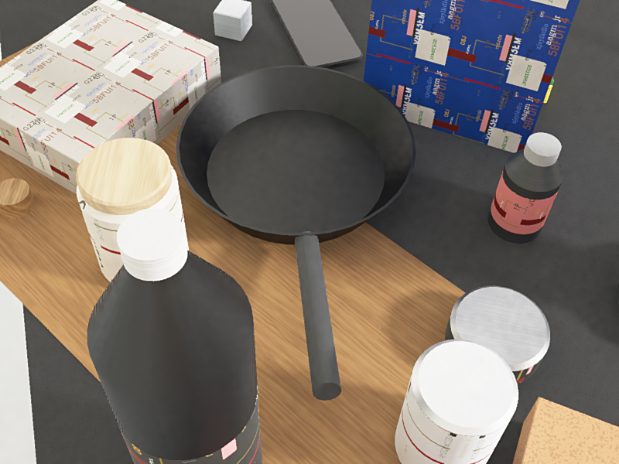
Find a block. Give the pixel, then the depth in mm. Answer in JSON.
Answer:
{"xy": [233, 18], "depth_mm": 901}

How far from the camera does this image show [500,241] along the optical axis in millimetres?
740

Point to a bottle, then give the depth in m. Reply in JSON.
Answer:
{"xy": [176, 350], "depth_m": 0.363}

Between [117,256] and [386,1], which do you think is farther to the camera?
[386,1]

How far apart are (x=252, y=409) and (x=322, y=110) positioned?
0.461m

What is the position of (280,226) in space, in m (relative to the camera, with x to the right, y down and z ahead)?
(-0.029, -0.006, 0.738)

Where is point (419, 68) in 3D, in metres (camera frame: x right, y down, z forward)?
(0.115, -0.171, 0.783)

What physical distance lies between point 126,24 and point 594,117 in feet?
1.775

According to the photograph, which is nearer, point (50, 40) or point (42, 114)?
point (42, 114)

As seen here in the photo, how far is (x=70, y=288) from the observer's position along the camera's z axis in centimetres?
69.1

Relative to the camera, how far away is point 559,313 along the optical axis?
68.9 centimetres

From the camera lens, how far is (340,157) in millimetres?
799

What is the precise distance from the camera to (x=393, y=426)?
0.615 m

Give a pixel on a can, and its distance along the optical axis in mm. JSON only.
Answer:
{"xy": [456, 405], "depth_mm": 509}

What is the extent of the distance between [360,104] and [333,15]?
0.623 ft

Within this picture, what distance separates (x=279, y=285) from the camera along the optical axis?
699 mm

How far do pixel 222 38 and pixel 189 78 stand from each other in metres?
0.146

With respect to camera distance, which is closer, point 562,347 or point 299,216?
point 562,347

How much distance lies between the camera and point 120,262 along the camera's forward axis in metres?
0.651

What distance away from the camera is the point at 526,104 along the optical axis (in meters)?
0.763

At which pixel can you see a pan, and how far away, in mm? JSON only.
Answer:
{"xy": [298, 172], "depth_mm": 784}
